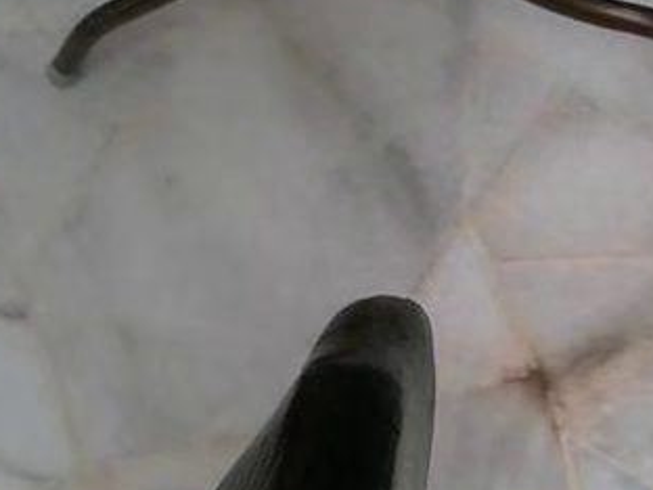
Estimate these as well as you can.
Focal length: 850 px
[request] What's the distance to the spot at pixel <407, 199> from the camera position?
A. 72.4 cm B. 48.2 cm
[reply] A
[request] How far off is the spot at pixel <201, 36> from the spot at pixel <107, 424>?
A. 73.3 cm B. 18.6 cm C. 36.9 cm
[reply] C
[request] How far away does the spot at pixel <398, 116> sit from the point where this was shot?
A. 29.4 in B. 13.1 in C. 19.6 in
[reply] A
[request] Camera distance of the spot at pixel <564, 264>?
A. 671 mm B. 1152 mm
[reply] A
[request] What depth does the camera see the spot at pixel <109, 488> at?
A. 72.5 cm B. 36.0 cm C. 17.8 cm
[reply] A
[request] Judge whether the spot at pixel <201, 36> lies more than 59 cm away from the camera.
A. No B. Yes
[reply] B
